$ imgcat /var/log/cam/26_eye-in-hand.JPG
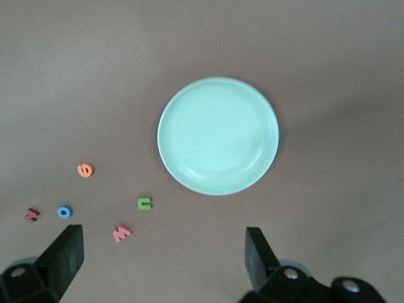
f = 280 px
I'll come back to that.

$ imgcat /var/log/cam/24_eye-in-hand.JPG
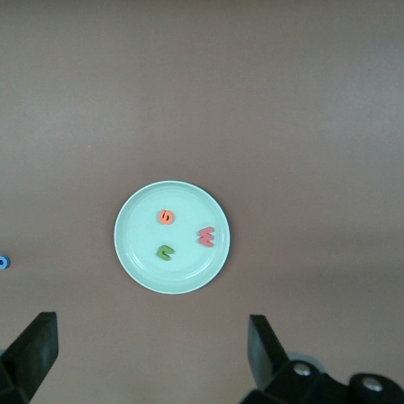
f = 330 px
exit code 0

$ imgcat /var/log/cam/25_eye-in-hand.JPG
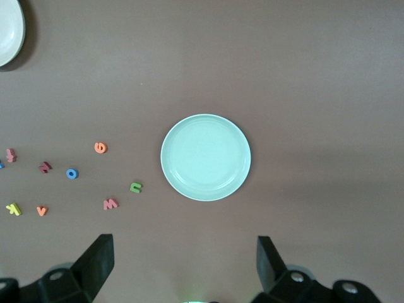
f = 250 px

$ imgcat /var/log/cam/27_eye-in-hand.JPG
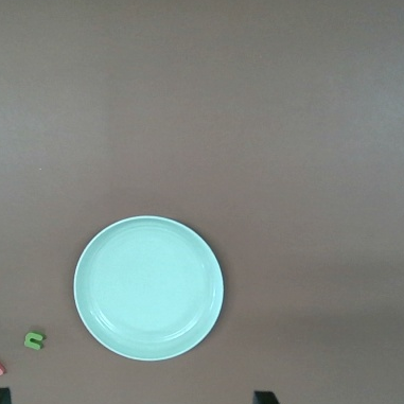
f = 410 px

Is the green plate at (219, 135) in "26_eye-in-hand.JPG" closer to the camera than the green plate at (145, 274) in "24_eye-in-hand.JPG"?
yes

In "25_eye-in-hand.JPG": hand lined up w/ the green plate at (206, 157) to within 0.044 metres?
yes

